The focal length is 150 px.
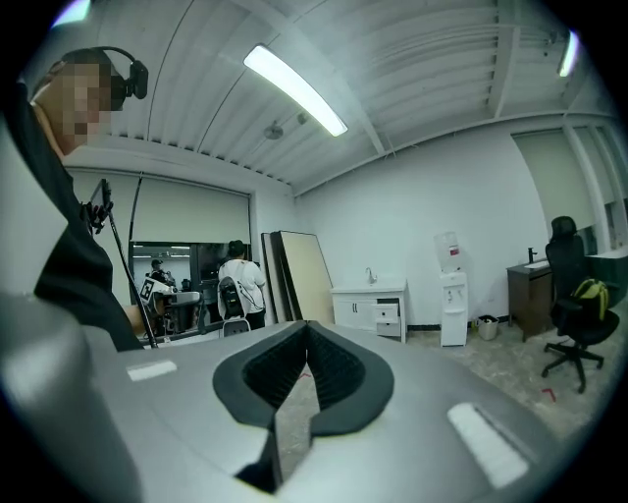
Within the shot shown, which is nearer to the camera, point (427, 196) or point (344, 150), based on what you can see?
point (427, 196)

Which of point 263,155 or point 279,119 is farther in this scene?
point 263,155

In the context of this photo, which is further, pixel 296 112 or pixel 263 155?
pixel 263 155

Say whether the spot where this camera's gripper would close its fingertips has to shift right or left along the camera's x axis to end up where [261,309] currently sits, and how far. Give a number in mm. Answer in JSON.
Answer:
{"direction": "left", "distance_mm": 579}

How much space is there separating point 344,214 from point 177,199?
9.241 feet

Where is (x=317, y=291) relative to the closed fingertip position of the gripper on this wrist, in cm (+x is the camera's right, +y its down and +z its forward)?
(13.9, 71.0, 234.2)

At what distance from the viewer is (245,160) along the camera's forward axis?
219.3 cm

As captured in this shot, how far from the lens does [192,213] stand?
6.196 ft

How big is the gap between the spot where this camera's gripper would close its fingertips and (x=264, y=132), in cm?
179.7

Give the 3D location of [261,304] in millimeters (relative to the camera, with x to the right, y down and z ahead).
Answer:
(-596, 714, 1716)

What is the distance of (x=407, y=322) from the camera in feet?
6.293

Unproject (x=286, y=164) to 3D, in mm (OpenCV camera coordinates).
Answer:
(-430, -1496, 2486)

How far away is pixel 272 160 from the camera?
2325 mm

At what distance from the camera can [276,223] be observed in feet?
9.303

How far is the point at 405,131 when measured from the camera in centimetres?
174.0

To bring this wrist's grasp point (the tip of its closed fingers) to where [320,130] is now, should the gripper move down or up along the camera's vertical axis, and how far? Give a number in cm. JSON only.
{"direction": "up", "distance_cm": 170.3}

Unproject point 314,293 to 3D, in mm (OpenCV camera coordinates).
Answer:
(80, 776, 2380)

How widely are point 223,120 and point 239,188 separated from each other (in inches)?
48.01

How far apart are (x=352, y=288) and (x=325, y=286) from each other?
2.152 feet

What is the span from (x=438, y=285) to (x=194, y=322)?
101.50 inches

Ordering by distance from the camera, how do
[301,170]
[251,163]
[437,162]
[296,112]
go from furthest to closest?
[301,170] → [251,163] → [437,162] → [296,112]

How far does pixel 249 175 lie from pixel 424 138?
298.7 centimetres

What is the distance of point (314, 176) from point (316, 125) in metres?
1.238

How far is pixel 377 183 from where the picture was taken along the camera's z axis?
7.562ft

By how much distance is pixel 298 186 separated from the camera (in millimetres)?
3194

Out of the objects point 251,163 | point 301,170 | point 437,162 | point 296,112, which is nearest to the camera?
point 296,112

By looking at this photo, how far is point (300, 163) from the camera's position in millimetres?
2516
